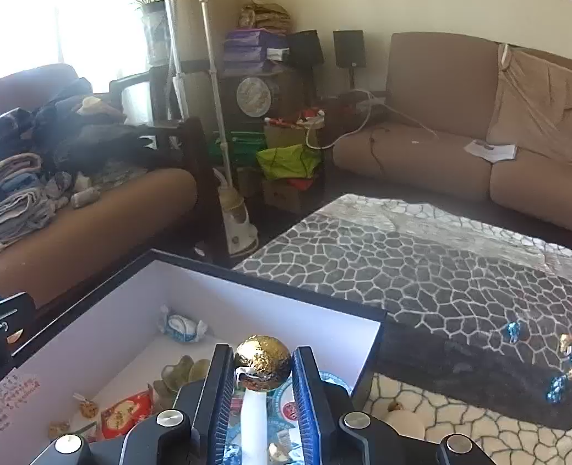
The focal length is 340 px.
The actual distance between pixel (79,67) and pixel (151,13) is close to 41 centimetres.
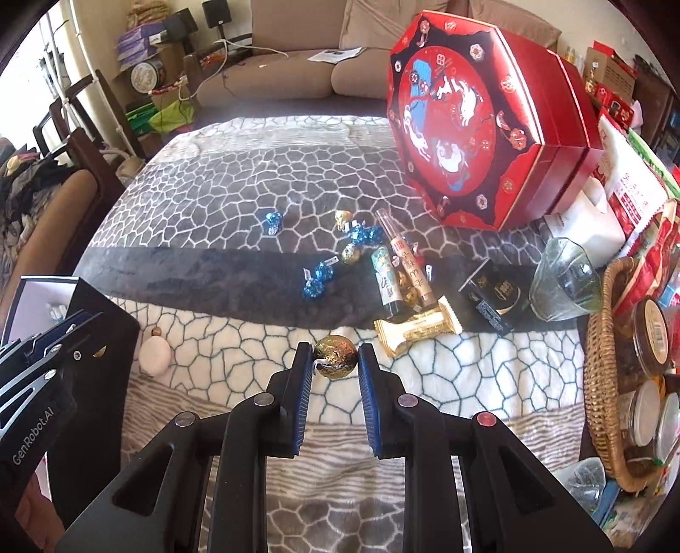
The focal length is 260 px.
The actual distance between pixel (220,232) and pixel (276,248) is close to 9 centimetres.
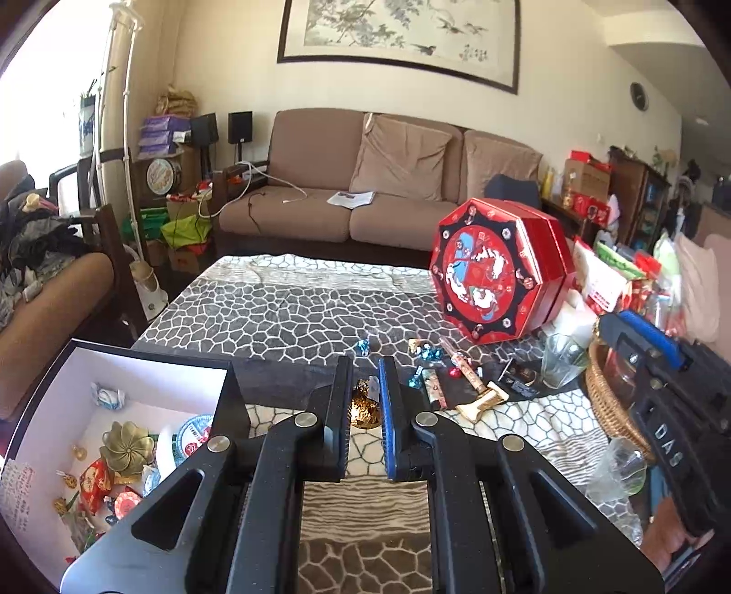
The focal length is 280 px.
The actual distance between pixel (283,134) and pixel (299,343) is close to 154 centimetres.
